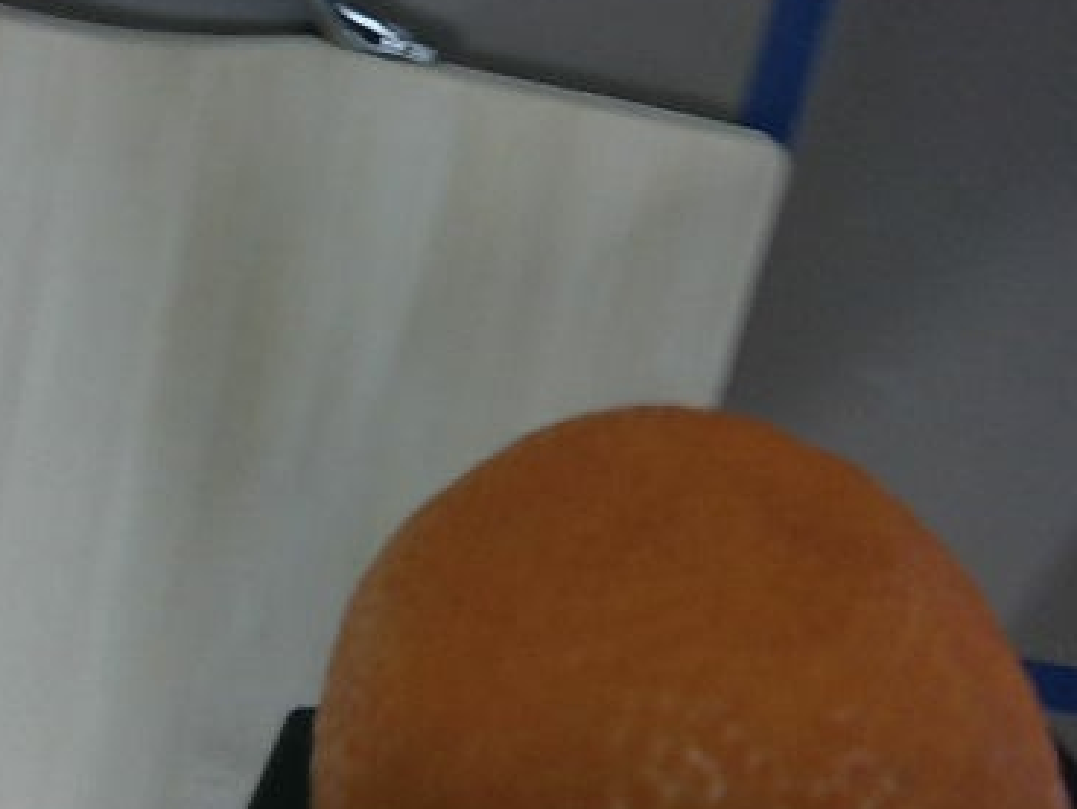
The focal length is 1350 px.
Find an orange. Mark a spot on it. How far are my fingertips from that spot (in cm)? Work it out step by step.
Where the fingertips would meet: pixel (652, 773), depth ≈ 16.0 cm
Orange: pixel (678, 714), depth ≈ 11.2 cm
Forward = object depth - fingertip depth = 11.2 - 16.0 = -4.8 cm
Right of the fingertips ≈ -0.1 cm
Down from the fingertips ≈ -2.3 cm
Distance = √(forward² + right² + down²) = √((-4.8)² + (-0.1)² + (-2.3)²) = 5.3 cm
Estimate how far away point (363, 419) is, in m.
0.231
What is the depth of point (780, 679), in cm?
11.4
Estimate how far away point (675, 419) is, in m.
0.143
